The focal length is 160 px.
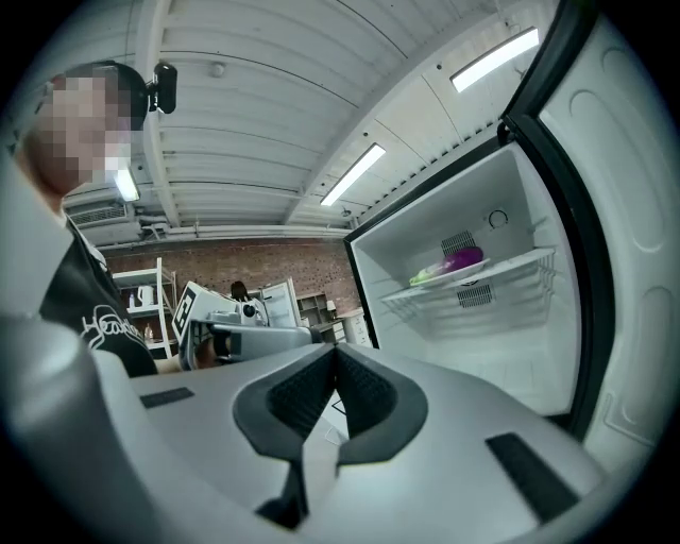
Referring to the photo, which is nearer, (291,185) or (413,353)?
(413,353)

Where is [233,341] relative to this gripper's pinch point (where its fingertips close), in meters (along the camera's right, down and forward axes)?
(-0.084, 0.011, 0.011)

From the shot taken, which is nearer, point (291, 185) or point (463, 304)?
point (463, 304)

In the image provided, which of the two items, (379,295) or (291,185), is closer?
(379,295)

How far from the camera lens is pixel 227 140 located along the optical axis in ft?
4.004

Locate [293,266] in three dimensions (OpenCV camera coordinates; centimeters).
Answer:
(-86.4, -2.4, 307.9)

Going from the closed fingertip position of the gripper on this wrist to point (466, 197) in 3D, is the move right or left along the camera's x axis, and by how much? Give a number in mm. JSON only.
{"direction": "right", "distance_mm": 251}

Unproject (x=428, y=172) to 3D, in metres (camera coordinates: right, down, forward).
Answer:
(1.676, -1.747, 2.467)

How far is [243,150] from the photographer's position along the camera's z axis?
4.649ft

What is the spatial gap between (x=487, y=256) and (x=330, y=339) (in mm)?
2801

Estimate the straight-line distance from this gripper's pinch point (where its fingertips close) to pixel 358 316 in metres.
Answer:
3.078

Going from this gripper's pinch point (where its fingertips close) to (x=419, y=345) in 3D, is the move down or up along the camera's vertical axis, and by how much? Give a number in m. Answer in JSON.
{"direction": "down", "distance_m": 0.185}

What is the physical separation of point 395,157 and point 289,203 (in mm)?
1944

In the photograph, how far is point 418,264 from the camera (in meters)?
0.469

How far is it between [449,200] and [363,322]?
3060mm

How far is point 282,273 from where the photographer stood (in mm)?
2892

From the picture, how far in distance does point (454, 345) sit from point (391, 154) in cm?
260.7

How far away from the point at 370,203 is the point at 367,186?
0.682m

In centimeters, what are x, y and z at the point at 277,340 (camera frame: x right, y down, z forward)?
(-4.7, 5.8, 11.6)

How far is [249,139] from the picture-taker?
1317mm

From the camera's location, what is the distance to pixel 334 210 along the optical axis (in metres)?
3.356

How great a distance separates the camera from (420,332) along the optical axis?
17.61 inches

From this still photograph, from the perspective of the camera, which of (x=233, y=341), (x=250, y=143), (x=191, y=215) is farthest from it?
(x=191, y=215)

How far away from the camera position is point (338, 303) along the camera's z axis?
11.171ft

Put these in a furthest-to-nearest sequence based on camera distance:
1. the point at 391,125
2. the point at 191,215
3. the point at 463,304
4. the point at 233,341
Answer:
the point at 191,215, the point at 391,125, the point at 463,304, the point at 233,341

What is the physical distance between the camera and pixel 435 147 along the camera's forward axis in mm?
1983

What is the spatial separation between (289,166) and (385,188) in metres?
1.940
